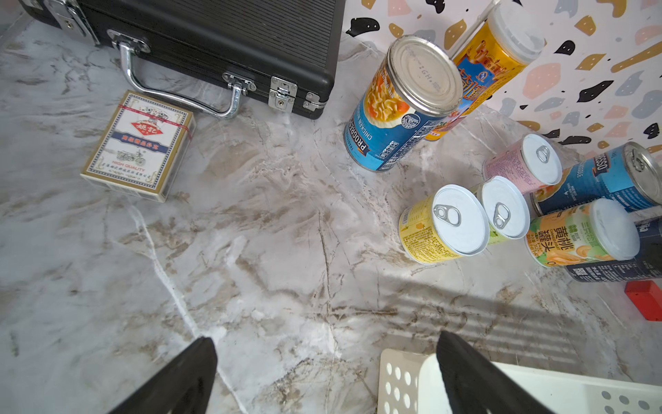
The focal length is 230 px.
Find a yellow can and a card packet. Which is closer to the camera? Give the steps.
Yellow can: pixel (440, 225), depth ≈ 23.9 cm
Card packet: pixel (139, 143), depth ≈ 21.1 cm
Depths: 21.1 < 23.9
Closer: card packet
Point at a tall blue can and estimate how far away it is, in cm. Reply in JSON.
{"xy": [404, 107], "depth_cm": 21.6}
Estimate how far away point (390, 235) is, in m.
0.287
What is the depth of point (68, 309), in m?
0.179
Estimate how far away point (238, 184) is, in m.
0.247
